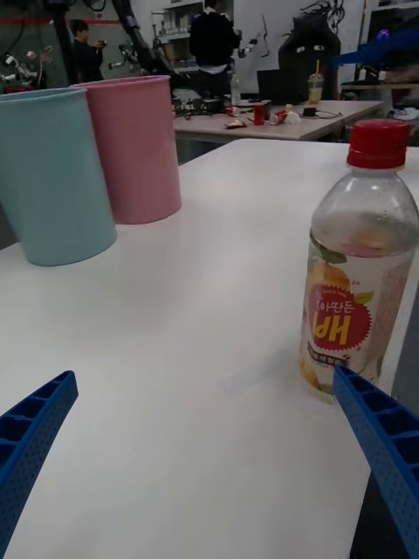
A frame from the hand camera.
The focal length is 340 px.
How distant is pixel x=92, y=288 from pixel x=291, y=145 (centimeters)? Leave out the unit.
Answer: 80
Tell me how much more distant pixel x=68, y=112 is than pixel x=401, y=218. In centimeters, please. Leave out the unit.
Answer: 23
I need to know: is pixel x=304, y=83 nearer the camera than pixel x=126, y=411 is? (Y/N)
Answer: N
Is pixel x=257, y=167 at a shallower depth than pixel x=92, y=288? (Y/N)
Answer: N
distance camera pixel x=291, y=145
In centimeters, please. Leave out the unit.
Answer: 101
From pixel x=257, y=167, how far is pixel x=126, y=411 (centimeters)? Leave out the unit.
Answer: 72
